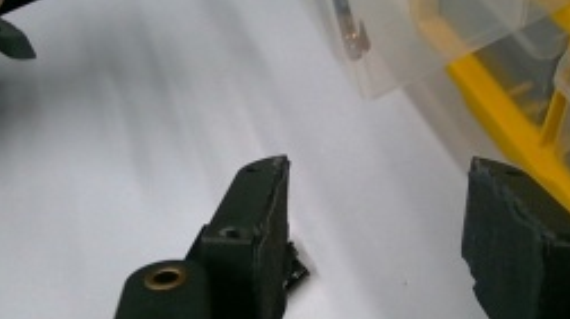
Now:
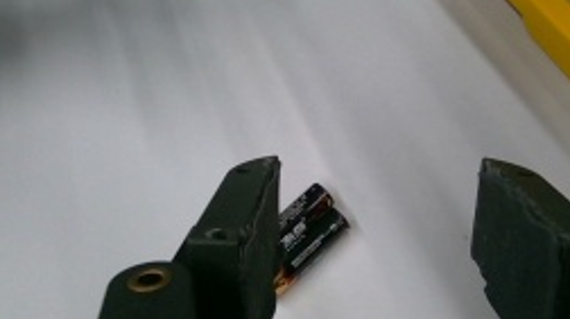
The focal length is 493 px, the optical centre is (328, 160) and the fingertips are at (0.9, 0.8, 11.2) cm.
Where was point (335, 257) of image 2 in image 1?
[299, 297]
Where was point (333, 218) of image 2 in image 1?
[295, 267]
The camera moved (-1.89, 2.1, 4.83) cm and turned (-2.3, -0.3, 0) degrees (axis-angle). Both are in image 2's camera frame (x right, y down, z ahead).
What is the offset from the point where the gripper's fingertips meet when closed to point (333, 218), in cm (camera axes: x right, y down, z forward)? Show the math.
In image 1: (295, 267)
Lens distortion: small
Without the rotation = (295, 267) rotated by (2.3, 0.3, 0) degrees = (298, 246)
Disparity in x = 298 − 333 = -35 px
Pixels from centre = 298 − 328 = -30 px
Depth = (focal length × move right − pixels from centre × move ahead) / disparity = (493 × (-1.89) − (-30) × 4.83) / (-35) = (-931.77 − (-144.9)) / (-35) = -786.87 / (-35) = 22.5 cm
Right of the camera = (x − centre x) × depth / focal length = (333 − 328) × 22.5 / 493 = 0.2 cm
Down from the camera = (y − centre y) × depth / focal length = (218 − 160) × 22.5 / 493 = 2.6 cm
From the fingertips = (right, down, depth) − fingertips = (0.2, 2.6, 22.5) − (0.9, 0.8, 11.2) = (-0.7, 1.8, 11.3) cm
Between the fingers? no
